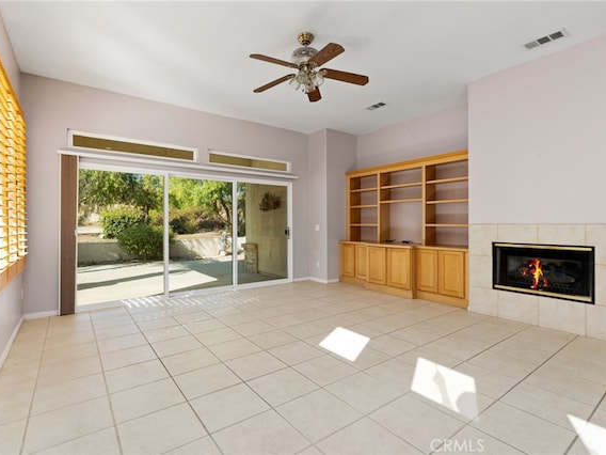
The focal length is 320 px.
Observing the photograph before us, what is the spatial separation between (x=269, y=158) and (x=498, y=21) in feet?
13.8

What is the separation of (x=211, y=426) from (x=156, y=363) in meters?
1.17

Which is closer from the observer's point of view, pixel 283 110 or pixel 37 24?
pixel 37 24

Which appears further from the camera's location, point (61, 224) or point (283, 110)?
point (283, 110)

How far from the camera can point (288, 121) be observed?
6.15 metres

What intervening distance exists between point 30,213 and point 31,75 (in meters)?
1.80

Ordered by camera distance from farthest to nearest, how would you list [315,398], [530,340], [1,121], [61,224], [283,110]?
[283,110]
[61,224]
[530,340]
[1,121]
[315,398]

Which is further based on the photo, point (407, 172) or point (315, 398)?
point (407, 172)

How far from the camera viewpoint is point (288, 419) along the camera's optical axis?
6.72ft

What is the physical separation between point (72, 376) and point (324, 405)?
2.09 metres

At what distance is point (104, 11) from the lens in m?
3.00

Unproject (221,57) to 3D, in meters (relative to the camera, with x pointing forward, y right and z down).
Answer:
(3.81, -0.97, -2.02)

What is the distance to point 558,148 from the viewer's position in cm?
374

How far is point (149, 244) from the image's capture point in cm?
504

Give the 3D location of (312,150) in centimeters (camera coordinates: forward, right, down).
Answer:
(696, 19, -168)

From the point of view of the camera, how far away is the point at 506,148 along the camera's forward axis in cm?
416

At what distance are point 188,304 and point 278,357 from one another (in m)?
2.42

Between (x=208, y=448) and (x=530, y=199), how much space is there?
4.28 m

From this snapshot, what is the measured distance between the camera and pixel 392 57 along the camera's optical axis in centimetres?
385

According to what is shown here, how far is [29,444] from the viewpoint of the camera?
1819mm

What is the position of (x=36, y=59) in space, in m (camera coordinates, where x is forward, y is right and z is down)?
(3.81, -3.17, -2.00)

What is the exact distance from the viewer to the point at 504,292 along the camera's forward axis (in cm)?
420

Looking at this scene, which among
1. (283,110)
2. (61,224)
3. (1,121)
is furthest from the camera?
(283,110)
